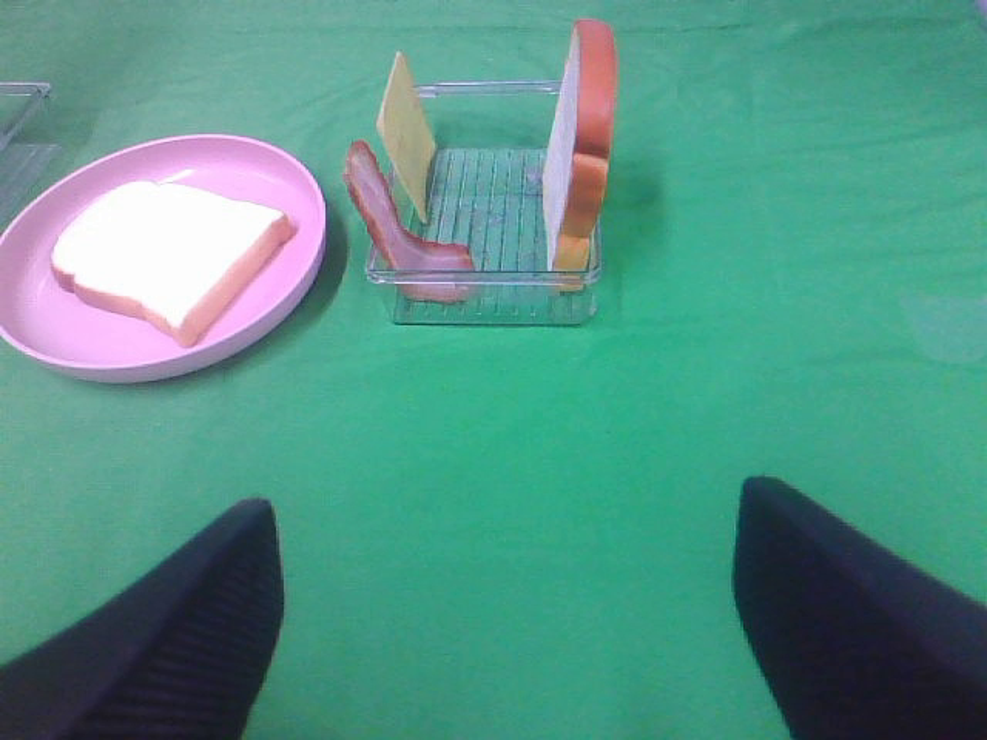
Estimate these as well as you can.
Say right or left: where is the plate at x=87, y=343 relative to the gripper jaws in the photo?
left
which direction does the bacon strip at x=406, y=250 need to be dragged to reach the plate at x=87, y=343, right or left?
left
